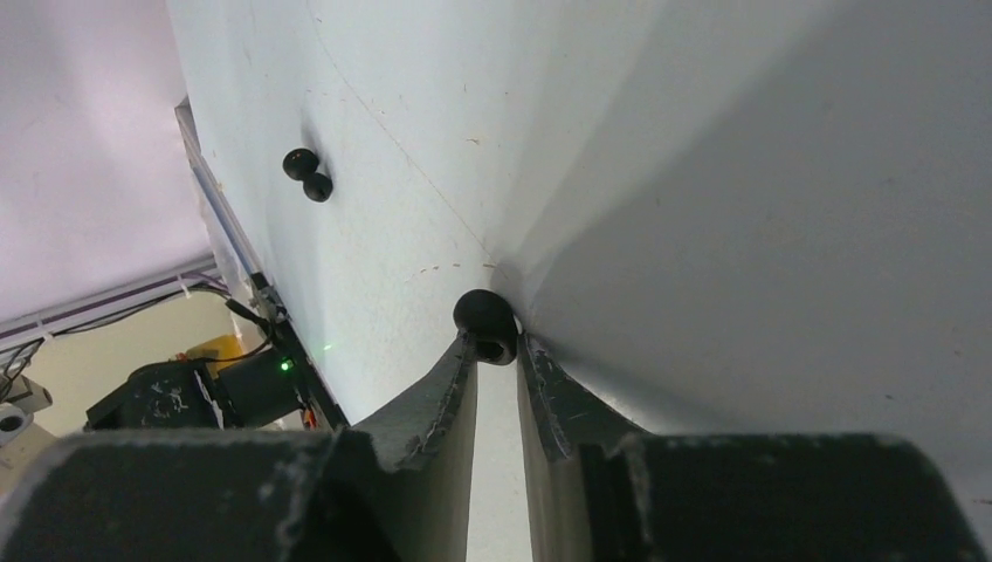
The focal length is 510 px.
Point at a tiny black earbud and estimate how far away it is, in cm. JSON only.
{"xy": [301, 163], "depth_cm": 23.0}
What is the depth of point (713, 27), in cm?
7.6
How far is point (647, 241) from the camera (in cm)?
10.2
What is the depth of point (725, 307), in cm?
9.3
